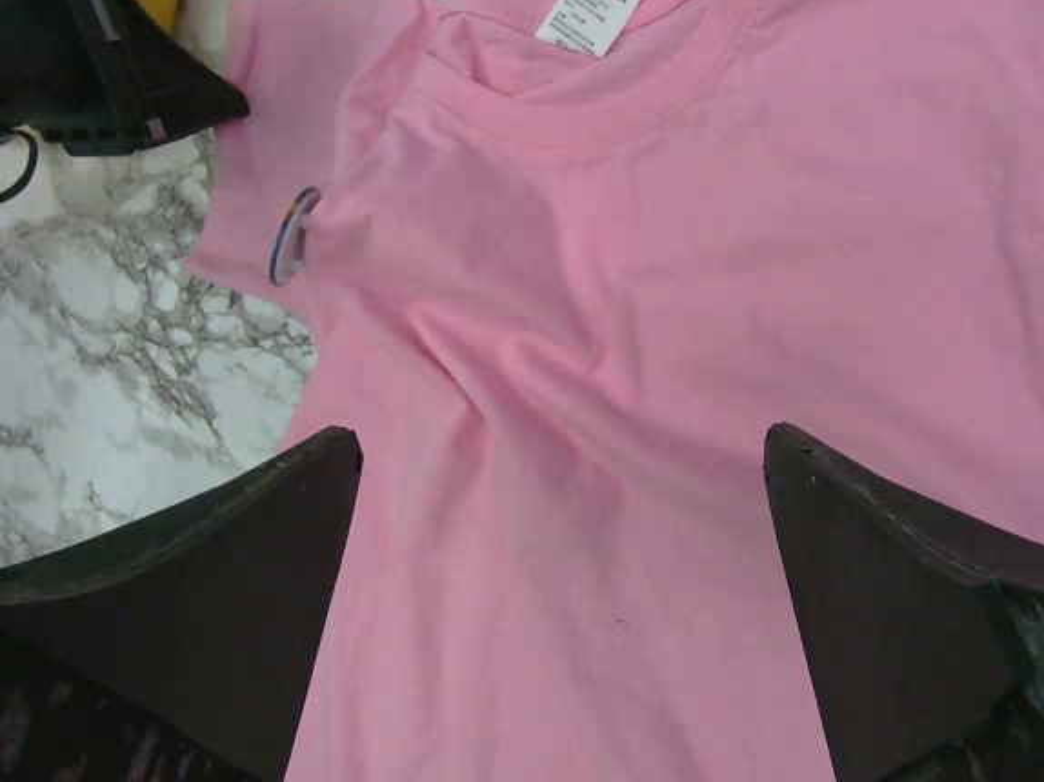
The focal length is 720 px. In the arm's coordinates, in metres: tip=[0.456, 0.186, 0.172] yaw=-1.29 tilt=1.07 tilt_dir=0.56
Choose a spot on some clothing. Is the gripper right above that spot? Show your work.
Clothing: pixel (843, 200)
Spot straight below the gripper: (741, 441)
Offset right in the image ≈ 0.045 m
Offset up in the image ≈ 0.090 m
Image right, in the arm's axes = (cos(yaw), sin(yaw)) = (cos(-1.29), sin(-1.29)) = (0.277, -0.961)
Image up, in the arm's axes = (-sin(yaw), cos(yaw)) = (0.961, 0.277)
Move = offset right × image right + offset up × image up = 0.045 × (0.277, -0.961) + 0.090 × (0.961, 0.277) = (0.099, -0.018) m
Goal = tip + move = (0.456, 0.186) + (0.099, -0.018) = (0.555, 0.168) m
Distance to move = √(0.099² + (-0.018)²) = 0.101 m
Lined up (within 0.02 m)? 0.101 ≥ 0.02, so no
